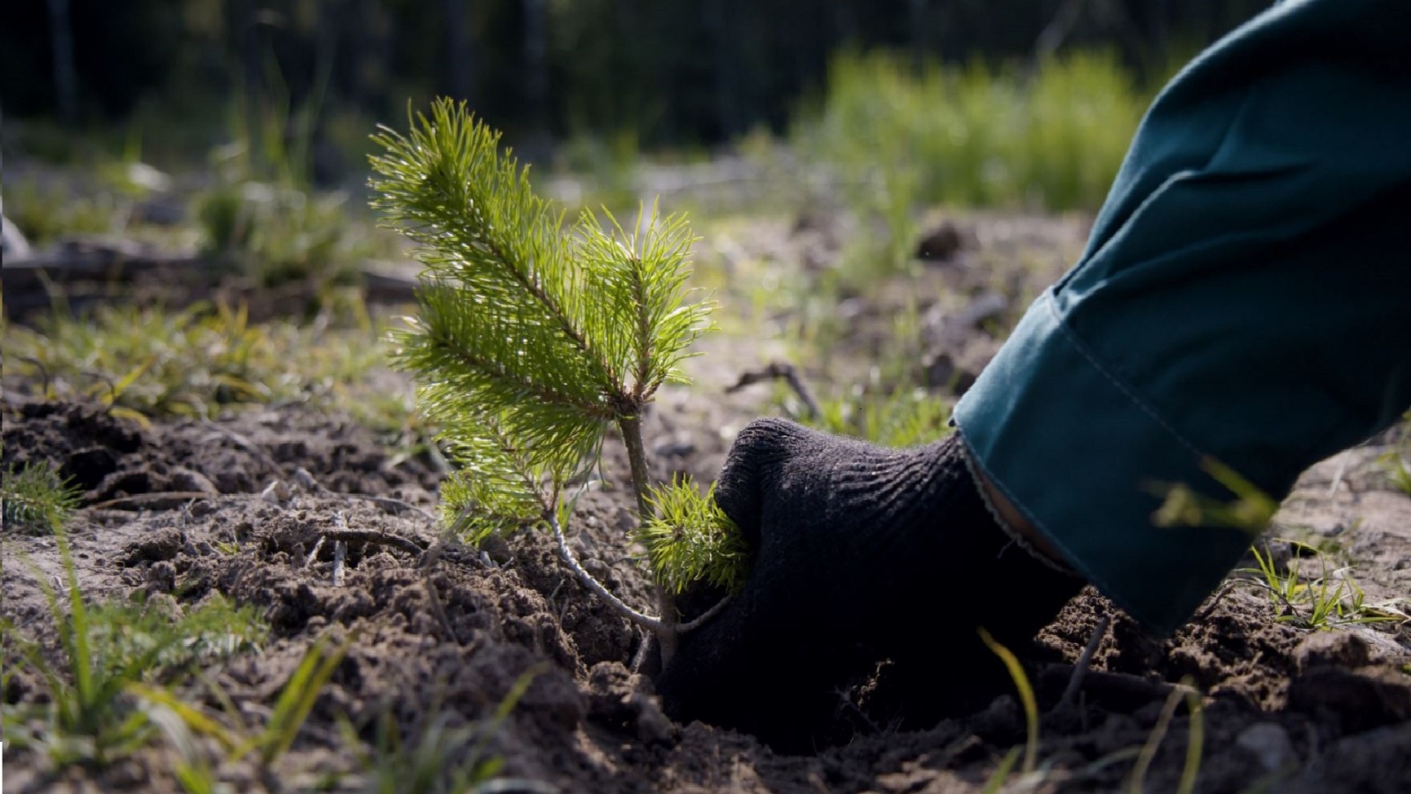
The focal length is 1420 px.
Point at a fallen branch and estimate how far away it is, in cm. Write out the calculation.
Location: (152, 500)
Opposite edges: (85, 507), (216, 495)
Apparent size = √((216 − 85)² + (507 − 495)²) = 132 px
Actual size ≈ 5.8 cm
Depth = focal length × actual size ÷ apparent size = 1420 × 5.8 ÷ 132 = 62.4 cm
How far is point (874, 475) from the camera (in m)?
0.512
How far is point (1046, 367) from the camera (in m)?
0.461
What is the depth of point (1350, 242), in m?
0.444
